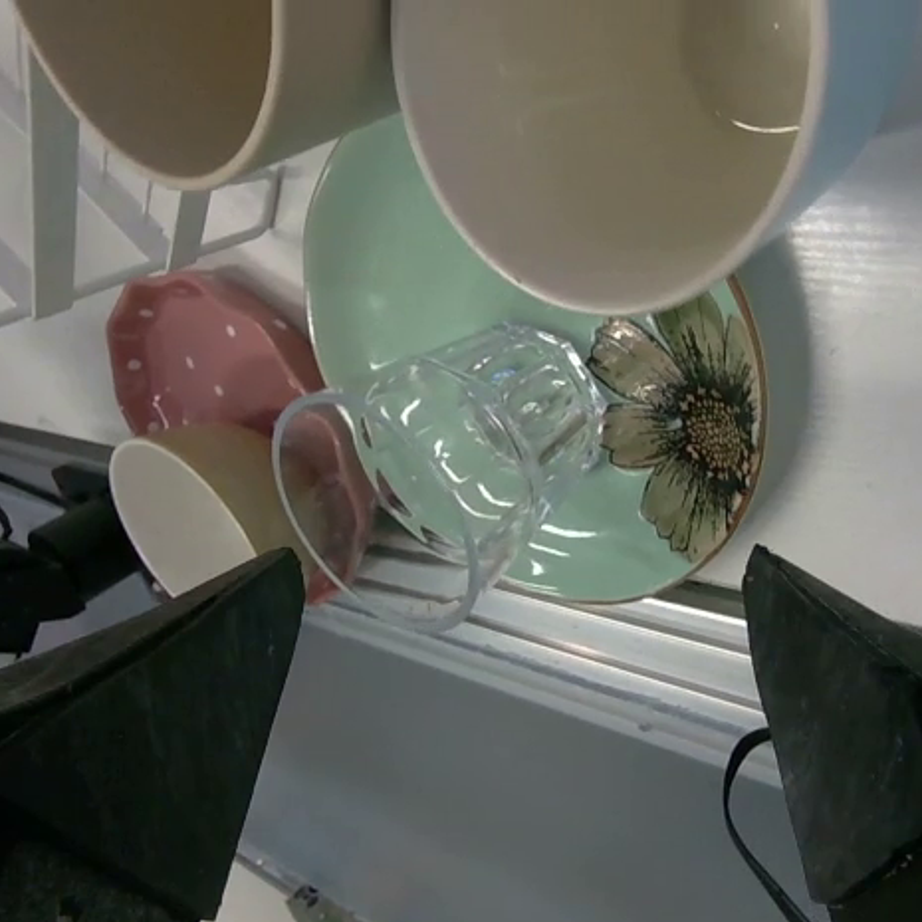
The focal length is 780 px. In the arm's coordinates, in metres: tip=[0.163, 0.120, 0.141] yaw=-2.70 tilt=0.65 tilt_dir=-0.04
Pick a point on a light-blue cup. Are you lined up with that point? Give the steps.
Light-blue cup: pixel (613, 147)
Where the gripper would land if lowered vertically: (746, 356)
Offset right in the picture ≈ -0.025 m
Offset up in the picture ≈ 0.061 m
Picture right, in the arm's axes = (cos(yaw), sin(yaw)) = (cos(-2.70), sin(-2.70)) = (-0.904, -0.427)
Picture up, in the arm's axes = (-sin(yaw), cos(yaw)) = (0.427, -0.904)
Move = offset right · picture right + offset up · picture up = -0.025 · (-0.904, -0.427) + 0.061 · (0.427, -0.904) = (0.049, -0.044) m
Target = tip + move = (0.163, 0.120) + (0.049, -0.044) = (0.212, 0.076) m
Length of the move = √(0.049² + (-0.044)²) = 0.066 m
Lined up (within 0.02 m)? 0.066 ≥ 0.02, so no
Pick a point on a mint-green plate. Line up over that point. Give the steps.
Mint-green plate: pixel (397, 286)
Where the gripper would land if lowered vertically: (746, 356)
Offset right in the picture ≈ -0.147 m
Offset up in the picture ≈ -0.011 m, ignoring height (the point only appears above the landing spot because of the viewpoint)
Picture right, in the arm's axes = (cos(yaw), sin(yaw)) = (cos(-2.70), sin(-2.70)) = (-0.904, -0.427)
Picture up, in the arm's axes = (-sin(yaw), cos(yaw)) = (0.427, -0.904)
Move = offset right · picture right + offset up · picture up = -0.147 · (-0.904, -0.427) + (-0.011) · (0.427, -0.904) = (0.128, 0.073) m
Target = tip + move = (0.163, 0.120) + (0.128, 0.073) = (0.291, 0.193) m
Length of the move = √(0.128² + 0.073²) = 0.147 m
Already lined up (within 0.02 m)? 0.147 ≥ 0.02, so no
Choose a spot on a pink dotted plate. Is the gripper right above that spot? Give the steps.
Pink dotted plate: pixel (203, 351)
Where the gripper would land if lowered vertically: (746, 356)
Offset right in the picture ≈ -0.293 m
Offset up in the picture ≈ -0.075 m
Picture right, in the arm's axes = (cos(yaw), sin(yaw)) = (cos(-2.70), sin(-2.70)) = (-0.904, -0.427)
Picture up, in the arm's axes = (-sin(yaw), cos(yaw)) = (0.427, -0.904)
Move = offset right · picture right + offset up · picture up = -0.293 · (-0.904, -0.427) + (-0.075) · (0.427, -0.904) = (0.233, 0.193) m
Target = tip + move = (0.163, 0.120) + (0.233, 0.193) = (0.396, 0.313) m
Length of the move = √(0.233² + 0.193²) = 0.303 m
Lined up (within 0.02 m)? 0.303 ≥ 0.02, so no
